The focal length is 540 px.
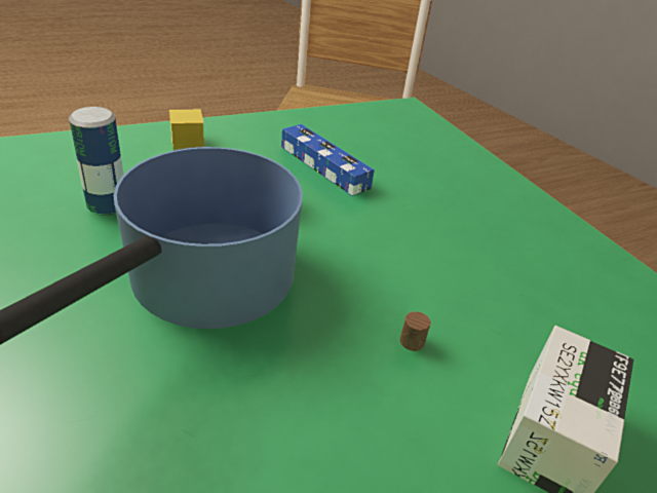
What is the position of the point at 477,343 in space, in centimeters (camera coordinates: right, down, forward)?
(16.8, 10.9, 60.9)

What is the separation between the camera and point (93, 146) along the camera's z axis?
0.662 metres

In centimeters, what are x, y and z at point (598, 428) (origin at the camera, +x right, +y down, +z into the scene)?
(22.0, 14.8, 44.1)

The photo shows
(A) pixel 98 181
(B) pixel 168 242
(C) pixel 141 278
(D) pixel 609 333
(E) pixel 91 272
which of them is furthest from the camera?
(A) pixel 98 181

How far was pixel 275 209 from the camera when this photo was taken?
68.7 centimetres

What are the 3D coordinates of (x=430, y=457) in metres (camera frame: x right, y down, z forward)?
(0.092, 0.190, 0.490)

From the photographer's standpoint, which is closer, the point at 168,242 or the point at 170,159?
the point at 168,242

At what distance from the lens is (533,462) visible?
0.465m

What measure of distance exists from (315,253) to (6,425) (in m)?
0.384

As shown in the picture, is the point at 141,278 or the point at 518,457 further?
the point at 141,278

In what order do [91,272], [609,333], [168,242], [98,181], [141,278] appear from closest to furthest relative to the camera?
[91,272], [168,242], [141,278], [609,333], [98,181]

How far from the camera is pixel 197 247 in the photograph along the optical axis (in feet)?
1.685

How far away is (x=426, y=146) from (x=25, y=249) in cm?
66.8

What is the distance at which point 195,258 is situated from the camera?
0.522 m

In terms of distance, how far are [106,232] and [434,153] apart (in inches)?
22.44

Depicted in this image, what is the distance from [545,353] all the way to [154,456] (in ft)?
1.184

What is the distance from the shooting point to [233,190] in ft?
2.304

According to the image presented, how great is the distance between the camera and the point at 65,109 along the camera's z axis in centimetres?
261.9

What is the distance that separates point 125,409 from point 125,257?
14.1cm

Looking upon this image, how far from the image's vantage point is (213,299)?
22.00 inches

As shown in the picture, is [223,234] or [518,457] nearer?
[518,457]

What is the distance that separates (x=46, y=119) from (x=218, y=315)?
93.39 inches

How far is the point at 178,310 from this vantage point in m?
0.571
